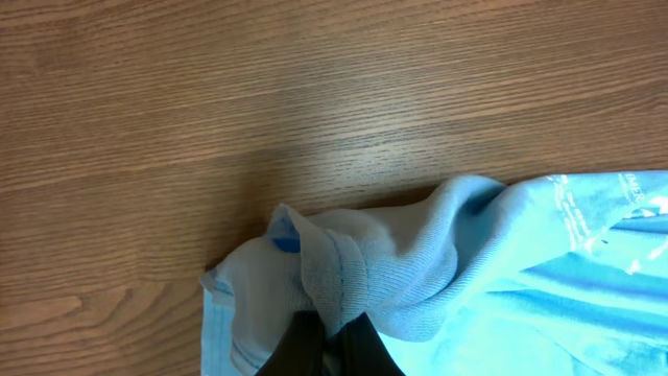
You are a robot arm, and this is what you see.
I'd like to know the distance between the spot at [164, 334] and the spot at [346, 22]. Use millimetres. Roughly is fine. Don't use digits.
two hundred eighty-three millimetres
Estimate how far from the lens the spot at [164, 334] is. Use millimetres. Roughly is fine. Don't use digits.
two hundred sixty-three millimetres
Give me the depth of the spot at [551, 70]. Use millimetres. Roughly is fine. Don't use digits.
two hundred seventy-four millimetres
